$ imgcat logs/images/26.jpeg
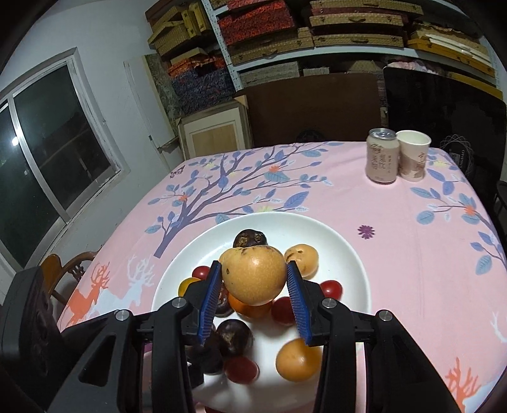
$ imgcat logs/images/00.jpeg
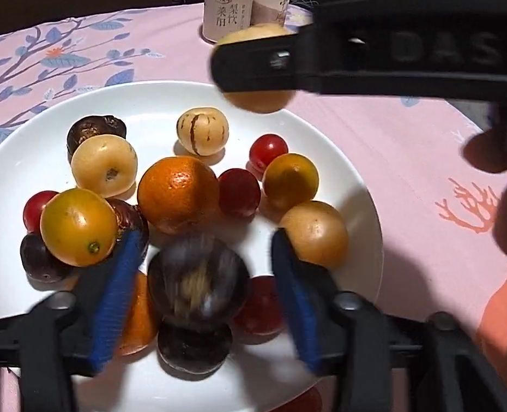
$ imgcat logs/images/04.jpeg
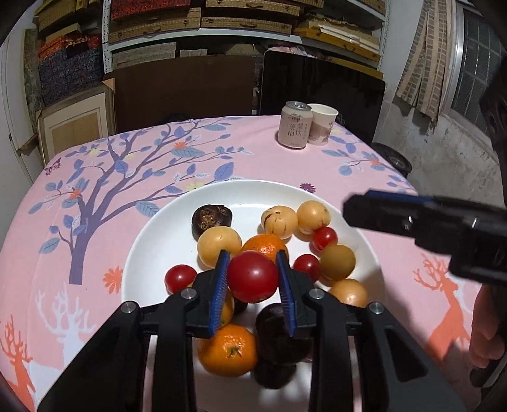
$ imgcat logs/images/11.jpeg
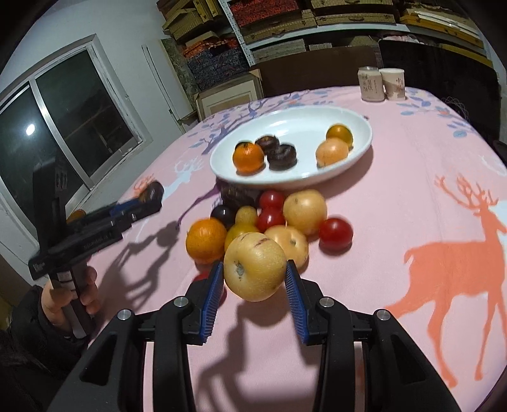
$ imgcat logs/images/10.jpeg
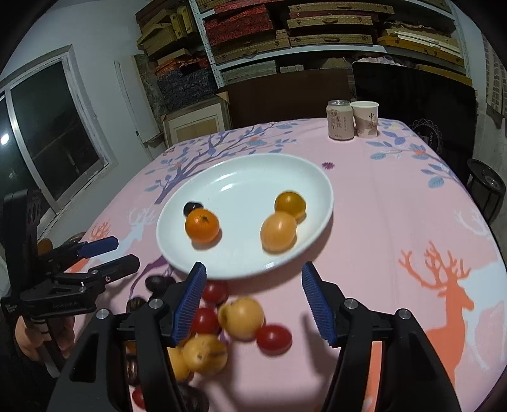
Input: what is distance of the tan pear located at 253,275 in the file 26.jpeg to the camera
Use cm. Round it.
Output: 11
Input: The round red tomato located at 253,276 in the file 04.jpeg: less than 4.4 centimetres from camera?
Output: no
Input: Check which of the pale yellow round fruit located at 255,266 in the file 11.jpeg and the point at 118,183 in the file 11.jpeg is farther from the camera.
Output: point at 118,183 in the file 11.jpeg
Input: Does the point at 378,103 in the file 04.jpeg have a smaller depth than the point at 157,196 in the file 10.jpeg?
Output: no
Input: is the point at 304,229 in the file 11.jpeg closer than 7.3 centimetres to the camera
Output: no
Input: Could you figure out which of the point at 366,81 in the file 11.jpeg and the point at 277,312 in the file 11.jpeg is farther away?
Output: point at 366,81 in the file 11.jpeg
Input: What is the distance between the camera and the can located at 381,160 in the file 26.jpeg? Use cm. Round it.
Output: 28
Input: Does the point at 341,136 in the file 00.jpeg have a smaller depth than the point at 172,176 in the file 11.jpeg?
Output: yes
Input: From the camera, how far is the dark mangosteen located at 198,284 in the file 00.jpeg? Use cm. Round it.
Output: 13
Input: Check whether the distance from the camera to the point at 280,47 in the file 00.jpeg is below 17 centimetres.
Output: yes
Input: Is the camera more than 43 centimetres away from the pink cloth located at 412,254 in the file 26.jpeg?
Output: no
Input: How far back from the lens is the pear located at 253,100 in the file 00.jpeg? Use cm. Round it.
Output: 12
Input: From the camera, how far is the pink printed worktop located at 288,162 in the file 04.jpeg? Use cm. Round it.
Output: 36
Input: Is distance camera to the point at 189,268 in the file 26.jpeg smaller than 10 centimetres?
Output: no
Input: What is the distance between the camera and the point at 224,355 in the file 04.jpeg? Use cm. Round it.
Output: 11
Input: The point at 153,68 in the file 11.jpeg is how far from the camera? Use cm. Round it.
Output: 108
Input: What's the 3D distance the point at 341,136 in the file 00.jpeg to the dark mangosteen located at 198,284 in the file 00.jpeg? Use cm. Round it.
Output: 23
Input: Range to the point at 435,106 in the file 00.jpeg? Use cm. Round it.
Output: 37
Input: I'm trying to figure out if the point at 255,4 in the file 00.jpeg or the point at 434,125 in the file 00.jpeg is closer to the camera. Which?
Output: point at 434,125 in the file 00.jpeg
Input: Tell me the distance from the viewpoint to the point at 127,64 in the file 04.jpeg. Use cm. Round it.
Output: 77
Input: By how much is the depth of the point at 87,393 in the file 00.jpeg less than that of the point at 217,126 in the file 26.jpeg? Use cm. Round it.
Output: 114
